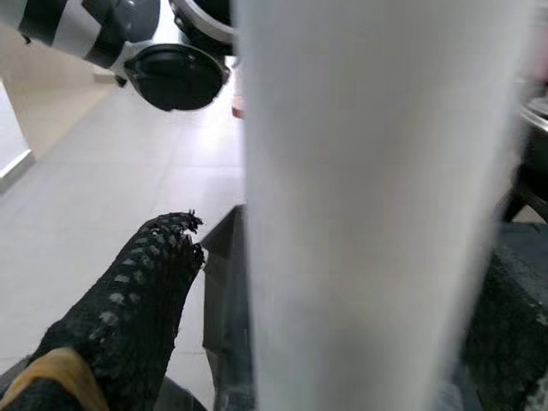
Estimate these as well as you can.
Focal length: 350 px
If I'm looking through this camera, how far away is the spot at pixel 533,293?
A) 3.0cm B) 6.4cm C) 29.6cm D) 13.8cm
B) 6.4cm
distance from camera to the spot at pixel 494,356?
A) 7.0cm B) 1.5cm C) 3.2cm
A) 7.0cm
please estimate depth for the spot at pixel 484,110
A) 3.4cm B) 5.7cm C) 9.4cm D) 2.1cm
B) 5.7cm
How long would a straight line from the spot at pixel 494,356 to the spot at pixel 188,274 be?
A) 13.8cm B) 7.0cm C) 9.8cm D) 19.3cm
B) 7.0cm
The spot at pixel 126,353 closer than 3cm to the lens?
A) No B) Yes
A) No
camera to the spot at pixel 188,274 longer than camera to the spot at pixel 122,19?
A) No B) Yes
A) No
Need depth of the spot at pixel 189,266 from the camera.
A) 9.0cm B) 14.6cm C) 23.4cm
A) 9.0cm
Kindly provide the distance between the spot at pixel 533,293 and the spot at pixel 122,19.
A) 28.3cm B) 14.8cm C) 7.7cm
A) 28.3cm
